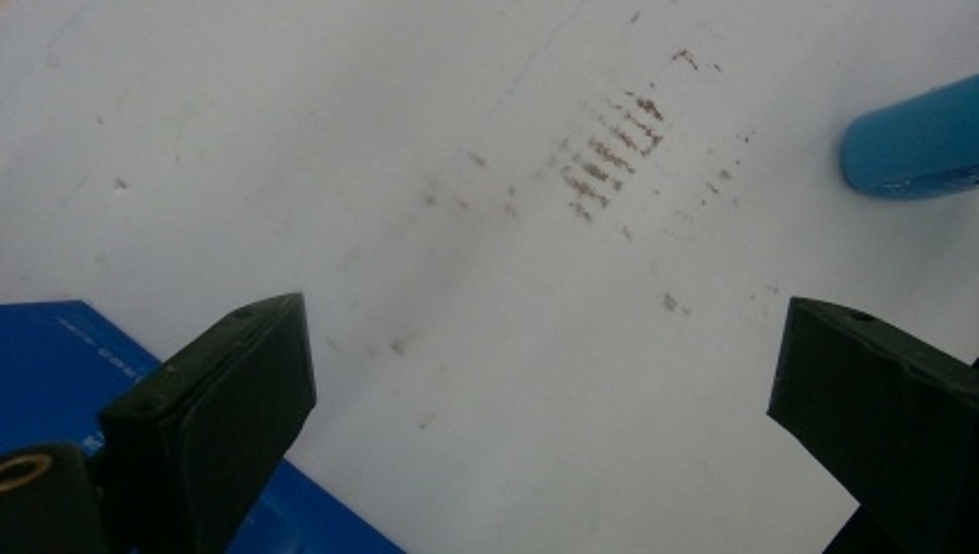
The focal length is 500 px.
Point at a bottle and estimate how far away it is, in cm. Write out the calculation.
Location: (913, 139)
Opposite edges: (909, 100), (909, 197)
Apparent size = 197 − 100 = 97 px
Actual size ≈ 4.8 cm
Distance from the camera = focal length × actual size / apparent size = 500 × 4.8 / 97 = 24.7 cm
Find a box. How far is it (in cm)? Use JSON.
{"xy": [72, 347], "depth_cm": 20.4}
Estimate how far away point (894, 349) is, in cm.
7.0
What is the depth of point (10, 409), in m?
0.159
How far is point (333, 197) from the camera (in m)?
0.249
